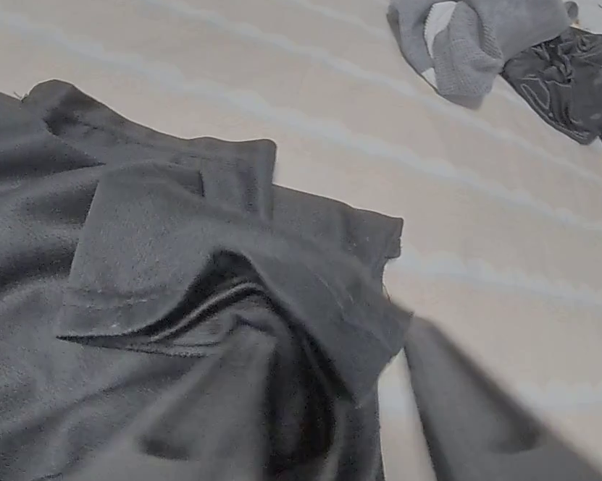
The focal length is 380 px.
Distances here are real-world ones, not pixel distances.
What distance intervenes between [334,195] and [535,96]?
0.322 m

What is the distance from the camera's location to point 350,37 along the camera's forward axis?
11.61 inches

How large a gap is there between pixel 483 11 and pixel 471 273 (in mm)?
241

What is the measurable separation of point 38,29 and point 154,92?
93mm

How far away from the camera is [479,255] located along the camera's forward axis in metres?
0.233

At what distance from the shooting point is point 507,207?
264 mm

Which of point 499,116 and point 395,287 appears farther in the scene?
point 499,116

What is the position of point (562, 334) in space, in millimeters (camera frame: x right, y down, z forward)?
(174, 75, 226)

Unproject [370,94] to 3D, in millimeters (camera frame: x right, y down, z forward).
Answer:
(52, -110, 267)

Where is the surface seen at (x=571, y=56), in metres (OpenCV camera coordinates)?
(0.319, -0.199, 0.332)

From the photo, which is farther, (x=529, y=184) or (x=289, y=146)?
(x=529, y=184)

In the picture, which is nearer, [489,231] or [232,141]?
[232,141]

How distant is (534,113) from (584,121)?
7.6 centimetres

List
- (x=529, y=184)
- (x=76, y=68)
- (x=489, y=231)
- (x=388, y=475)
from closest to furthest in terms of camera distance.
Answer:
(x=388, y=475) < (x=76, y=68) < (x=489, y=231) < (x=529, y=184)

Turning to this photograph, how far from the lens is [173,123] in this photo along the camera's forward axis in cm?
19.7

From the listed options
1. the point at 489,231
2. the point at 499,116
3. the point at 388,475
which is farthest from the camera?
the point at 499,116

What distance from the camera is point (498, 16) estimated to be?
0.882 ft

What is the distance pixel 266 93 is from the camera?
23.1cm

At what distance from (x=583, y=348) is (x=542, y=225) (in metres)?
0.102

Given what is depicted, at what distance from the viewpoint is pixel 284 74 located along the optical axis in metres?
0.244

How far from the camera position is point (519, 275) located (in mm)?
237

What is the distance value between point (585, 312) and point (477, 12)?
0.280 m

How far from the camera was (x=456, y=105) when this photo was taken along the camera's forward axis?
0.996 ft
